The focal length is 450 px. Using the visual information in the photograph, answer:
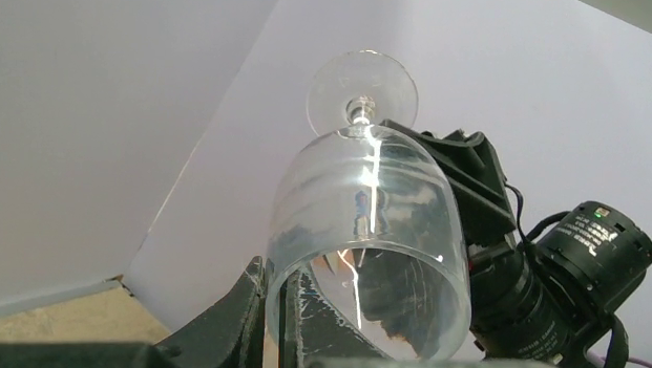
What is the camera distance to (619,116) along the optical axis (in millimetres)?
733

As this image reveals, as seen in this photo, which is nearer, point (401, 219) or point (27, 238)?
point (401, 219)

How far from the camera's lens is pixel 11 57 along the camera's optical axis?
515 millimetres

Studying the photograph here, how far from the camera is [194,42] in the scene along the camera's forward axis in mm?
779

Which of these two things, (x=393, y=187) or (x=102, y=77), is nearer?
(x=393, y=187)

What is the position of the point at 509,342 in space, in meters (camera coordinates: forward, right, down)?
(0.290, 0.117, 0.101)

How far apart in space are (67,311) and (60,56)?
0.475 meters

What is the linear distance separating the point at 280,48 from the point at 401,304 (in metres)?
0.845

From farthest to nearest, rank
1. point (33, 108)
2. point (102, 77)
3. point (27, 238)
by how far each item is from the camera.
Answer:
point (27, 238), point (102, 77), point (33, 108)

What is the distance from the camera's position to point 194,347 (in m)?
0.077

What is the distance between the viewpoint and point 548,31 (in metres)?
0.766

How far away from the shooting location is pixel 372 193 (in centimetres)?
13.6

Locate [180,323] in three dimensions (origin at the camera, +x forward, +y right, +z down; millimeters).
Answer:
(946, -312, 298)

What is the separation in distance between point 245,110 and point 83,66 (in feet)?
1.220

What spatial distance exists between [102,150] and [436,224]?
28.54 inches

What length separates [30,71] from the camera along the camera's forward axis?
0.547 metres

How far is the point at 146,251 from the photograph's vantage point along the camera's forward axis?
3.323 feet

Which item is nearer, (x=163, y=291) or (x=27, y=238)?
(x=27, y=238)

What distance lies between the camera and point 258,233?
36.54 inches

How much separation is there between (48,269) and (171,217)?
271 millimetres

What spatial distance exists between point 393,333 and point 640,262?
24.2 cm

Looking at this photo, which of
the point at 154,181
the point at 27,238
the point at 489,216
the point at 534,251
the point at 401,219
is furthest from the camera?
the point at 154,181

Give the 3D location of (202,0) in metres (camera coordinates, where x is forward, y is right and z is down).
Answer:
(0.734, -0.204, -0.301)
